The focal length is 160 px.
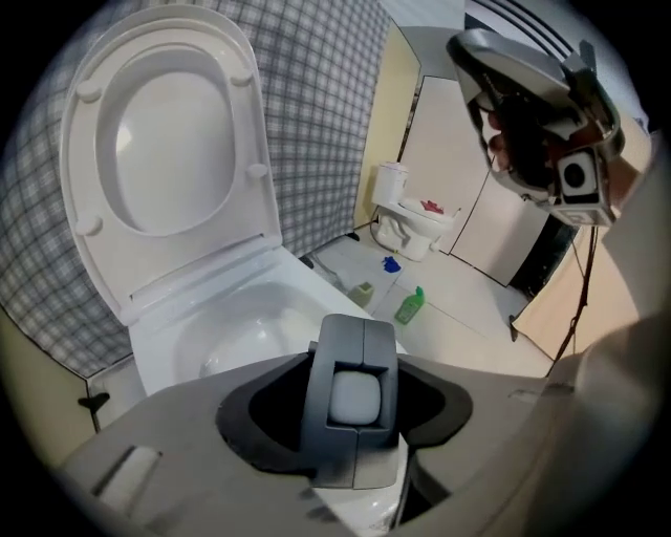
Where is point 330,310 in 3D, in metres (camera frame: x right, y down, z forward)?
(-0.013, 0.070, 0.264)

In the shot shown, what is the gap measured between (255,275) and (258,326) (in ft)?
0.366

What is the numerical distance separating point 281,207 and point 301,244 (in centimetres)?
28.6

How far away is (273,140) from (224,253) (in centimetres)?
47.5

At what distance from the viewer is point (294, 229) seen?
807 millimetres

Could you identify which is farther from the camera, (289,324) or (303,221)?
(303,221)

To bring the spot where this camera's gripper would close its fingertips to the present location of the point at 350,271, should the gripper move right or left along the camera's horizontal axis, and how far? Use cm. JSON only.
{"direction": "right", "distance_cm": 7.2}

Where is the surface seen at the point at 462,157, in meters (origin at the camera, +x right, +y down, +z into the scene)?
(1.213, -1.095, 1.111)

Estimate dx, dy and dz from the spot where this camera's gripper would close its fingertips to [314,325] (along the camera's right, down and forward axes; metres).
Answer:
(-0.058, 0.061, 0.202)

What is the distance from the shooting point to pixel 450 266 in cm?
127.9

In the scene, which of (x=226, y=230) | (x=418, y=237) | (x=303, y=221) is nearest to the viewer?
(x=226, y=230)

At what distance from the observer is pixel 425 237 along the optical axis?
1.140 m

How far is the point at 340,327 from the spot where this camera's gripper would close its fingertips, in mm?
24

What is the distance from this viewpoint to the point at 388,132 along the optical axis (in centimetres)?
104.0

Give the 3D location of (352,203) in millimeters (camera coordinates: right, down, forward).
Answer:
(110, -505, 1157)

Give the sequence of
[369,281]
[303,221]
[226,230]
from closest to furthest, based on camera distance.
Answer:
[226,230]
[303,221]
[369,281]

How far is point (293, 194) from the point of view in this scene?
684 millimetres

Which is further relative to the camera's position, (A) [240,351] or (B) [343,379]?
(A) [240,351]

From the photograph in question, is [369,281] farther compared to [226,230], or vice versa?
[369,281]

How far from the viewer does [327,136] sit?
640 millimetres

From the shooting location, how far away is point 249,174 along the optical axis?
0.811ft

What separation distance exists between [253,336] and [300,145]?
0.721m

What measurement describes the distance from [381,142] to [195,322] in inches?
59.08

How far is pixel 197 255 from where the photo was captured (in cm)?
23.0

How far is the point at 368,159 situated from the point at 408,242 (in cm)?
72.0

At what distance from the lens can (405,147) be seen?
4.487ft

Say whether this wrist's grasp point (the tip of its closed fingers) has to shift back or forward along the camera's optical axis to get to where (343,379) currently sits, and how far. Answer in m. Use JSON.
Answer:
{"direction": "back", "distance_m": 0.034}
